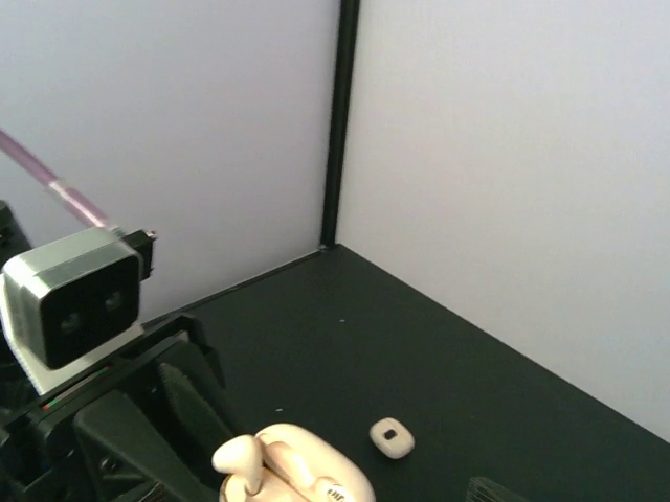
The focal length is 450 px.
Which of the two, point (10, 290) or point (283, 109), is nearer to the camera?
point (10, 290)

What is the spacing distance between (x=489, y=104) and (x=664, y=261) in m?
0.323

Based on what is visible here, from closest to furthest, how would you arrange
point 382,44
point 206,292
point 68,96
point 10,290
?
1. point 10,290
2. point 68,96
3. point 382,44
4. point 206,292

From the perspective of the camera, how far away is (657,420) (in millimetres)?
679

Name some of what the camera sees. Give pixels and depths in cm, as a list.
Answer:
- case [300, 473]: 17.4 cm

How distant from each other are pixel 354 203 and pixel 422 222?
18.1 centimetres

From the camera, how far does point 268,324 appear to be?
0.797m

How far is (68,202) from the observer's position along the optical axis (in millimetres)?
206

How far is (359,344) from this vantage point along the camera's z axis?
778 mm

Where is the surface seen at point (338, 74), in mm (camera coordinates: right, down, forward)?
(6, -348, 898)

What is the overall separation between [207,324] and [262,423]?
22.9 centimetres

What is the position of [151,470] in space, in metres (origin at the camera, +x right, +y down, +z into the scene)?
(-0.068, 0.081, 0.161)

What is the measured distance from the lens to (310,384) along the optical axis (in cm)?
69.0

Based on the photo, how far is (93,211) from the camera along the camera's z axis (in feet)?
0.664

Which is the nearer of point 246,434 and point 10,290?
point 10,290

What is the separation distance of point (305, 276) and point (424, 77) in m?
0.437

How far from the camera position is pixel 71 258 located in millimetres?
158

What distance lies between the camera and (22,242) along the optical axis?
22.3 centimetres
